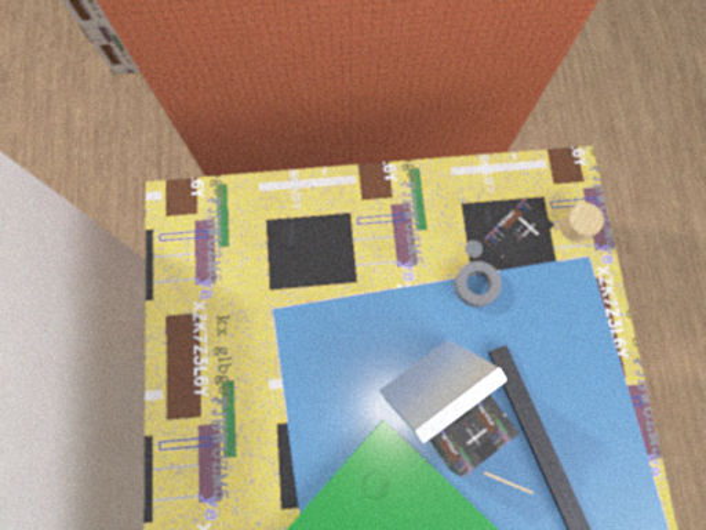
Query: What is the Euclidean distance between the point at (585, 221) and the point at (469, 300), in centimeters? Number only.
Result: 18.2
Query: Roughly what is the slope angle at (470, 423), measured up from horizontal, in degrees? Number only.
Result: 0
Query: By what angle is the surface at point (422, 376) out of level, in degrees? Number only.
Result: 64
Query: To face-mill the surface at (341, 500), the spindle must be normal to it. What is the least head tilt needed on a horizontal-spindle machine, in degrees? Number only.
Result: 90
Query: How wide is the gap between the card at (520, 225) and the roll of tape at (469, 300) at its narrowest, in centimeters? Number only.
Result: 2.5
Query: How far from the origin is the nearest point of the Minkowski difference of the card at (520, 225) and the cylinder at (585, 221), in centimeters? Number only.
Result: 0.7
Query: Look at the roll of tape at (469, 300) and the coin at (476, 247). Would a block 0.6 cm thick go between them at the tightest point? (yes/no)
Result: yes
